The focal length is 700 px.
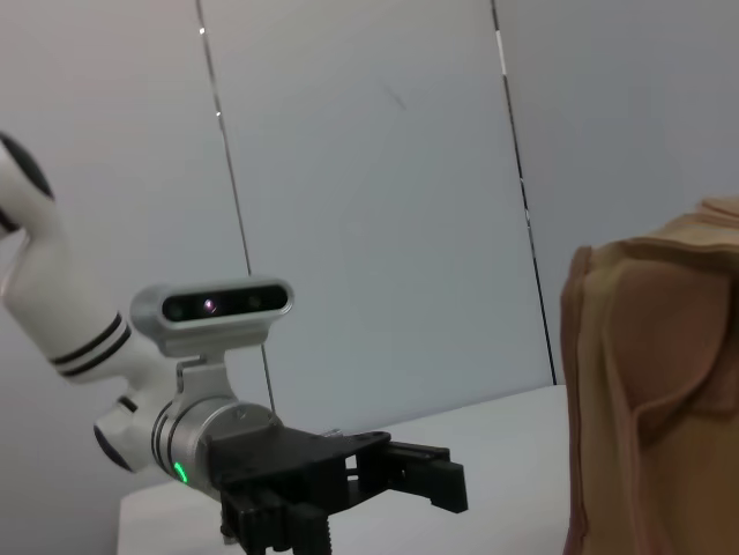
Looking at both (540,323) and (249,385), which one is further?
(540,323)

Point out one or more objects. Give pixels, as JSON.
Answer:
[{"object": "bag", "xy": [659, 394]}]

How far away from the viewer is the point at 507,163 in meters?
0.968

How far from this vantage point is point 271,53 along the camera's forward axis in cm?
87.5

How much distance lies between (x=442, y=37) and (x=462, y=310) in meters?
0.368

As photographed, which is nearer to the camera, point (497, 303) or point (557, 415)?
point (557, 415)

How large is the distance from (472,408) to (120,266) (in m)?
0.474

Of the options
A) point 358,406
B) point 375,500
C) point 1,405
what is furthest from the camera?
point 358,406

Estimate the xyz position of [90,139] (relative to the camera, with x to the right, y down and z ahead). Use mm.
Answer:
(-330, -161, 814)

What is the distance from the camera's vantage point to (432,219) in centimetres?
93.4

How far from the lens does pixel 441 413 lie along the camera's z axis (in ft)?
3.041

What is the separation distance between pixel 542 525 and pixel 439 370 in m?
0.408

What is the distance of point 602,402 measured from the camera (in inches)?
12.73

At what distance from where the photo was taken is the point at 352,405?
2.944ft

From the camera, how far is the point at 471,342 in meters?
0.949

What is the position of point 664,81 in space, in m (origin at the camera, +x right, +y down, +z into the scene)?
(0.298, -0.205, 0.733)

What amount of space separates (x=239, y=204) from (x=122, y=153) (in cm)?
14.4

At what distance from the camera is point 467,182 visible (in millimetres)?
951
